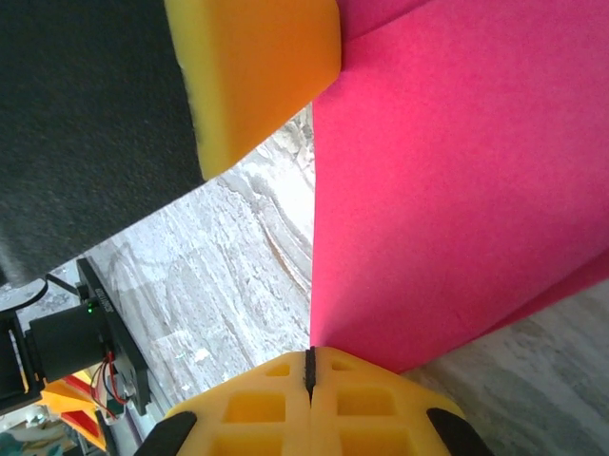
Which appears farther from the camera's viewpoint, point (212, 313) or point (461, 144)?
point (212, 313)

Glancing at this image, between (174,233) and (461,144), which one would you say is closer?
(461,144)

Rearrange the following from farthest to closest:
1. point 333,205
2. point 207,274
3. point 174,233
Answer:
point 174,233 → point 207,274 → point 333,205

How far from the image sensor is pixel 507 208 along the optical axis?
5.8 cm

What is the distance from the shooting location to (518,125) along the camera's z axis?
0.179 ft

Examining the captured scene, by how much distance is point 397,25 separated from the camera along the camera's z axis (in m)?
0.065

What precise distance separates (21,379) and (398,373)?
0.358 metres

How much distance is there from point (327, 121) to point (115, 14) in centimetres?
4.8

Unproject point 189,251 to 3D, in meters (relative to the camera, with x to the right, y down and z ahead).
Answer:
(-0.053, 0.010, 0.169)

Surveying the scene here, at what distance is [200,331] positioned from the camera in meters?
0.182

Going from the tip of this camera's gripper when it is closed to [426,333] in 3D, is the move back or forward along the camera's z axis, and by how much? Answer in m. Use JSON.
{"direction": "back", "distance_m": 0.019}

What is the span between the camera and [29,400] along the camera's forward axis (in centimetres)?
31.1

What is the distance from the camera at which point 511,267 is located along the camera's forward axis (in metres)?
0.060

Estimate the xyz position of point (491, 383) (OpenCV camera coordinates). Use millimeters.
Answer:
(34, 28, 68)

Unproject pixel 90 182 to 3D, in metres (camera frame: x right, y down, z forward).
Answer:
(-0.030, -0.006, 0.052)

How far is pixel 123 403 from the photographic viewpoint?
36.4 cm

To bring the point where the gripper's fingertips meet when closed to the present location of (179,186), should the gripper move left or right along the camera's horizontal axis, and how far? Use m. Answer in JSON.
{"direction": "left", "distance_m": 0.020}

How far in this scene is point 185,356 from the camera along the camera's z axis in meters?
0.213

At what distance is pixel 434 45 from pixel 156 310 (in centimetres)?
22.7

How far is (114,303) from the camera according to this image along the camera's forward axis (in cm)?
35.5

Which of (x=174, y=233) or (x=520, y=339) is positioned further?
(x=174, y=233)

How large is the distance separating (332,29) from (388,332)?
0.207 feet

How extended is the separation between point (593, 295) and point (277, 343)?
0.308 ft

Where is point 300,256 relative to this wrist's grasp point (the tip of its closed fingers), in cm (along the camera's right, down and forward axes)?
(-0.3, -2.8, 1.1)

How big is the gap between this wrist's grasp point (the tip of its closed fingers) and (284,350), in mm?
31

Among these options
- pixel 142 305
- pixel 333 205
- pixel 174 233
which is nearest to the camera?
pixel 333 205

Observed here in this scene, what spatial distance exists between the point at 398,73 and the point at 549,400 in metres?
0.062
